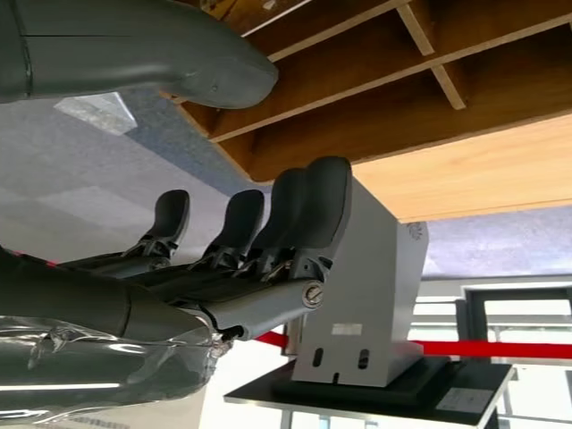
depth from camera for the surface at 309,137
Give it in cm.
It's roughly 23 cm from the lens.

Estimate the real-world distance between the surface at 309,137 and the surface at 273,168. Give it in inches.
1 in or so.

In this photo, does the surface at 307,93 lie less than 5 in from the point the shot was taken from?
No

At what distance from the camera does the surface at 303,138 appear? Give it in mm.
It's about 236 mm away.

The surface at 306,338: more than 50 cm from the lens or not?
Yes

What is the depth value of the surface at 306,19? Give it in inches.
Approximately 7 in.

